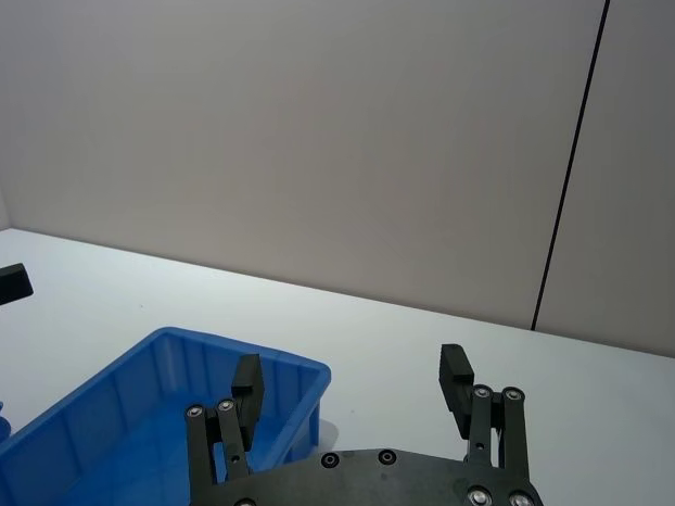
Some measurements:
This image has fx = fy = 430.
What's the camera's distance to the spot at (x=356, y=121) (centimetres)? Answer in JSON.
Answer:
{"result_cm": 56.4}
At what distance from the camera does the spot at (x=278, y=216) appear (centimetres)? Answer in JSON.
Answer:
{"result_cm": 64.8}
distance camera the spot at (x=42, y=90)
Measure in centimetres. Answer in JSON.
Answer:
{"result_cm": 70.0}
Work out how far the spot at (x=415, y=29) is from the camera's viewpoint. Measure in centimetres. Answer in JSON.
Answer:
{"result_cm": 49.2}
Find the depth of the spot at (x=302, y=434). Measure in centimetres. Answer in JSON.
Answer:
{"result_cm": 33.5}
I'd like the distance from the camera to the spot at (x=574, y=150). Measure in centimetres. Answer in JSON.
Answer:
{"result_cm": 49.5}
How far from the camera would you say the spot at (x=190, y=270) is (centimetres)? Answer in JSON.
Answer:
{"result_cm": 68.1}
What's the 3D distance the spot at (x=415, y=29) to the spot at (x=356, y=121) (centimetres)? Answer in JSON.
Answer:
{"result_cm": 12.9}
